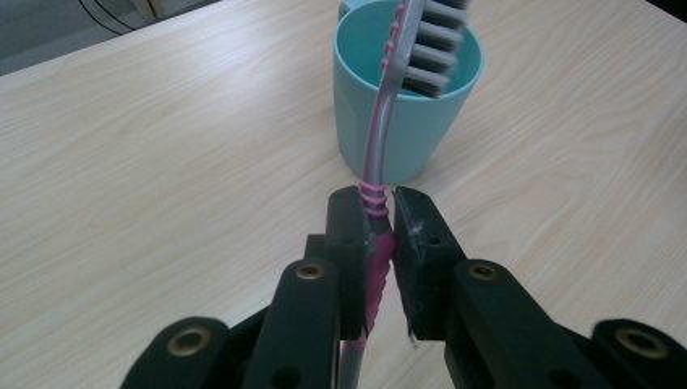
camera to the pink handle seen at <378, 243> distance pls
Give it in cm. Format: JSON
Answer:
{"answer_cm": 9.7}
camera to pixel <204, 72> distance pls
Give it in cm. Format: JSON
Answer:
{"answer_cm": 31.7}
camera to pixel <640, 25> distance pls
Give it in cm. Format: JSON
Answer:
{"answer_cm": 39.7}
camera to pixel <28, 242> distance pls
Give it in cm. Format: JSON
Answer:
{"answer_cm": 23.2}
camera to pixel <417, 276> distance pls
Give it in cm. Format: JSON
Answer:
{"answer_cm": 7.9}
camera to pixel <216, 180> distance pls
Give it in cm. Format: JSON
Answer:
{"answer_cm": 26.4}
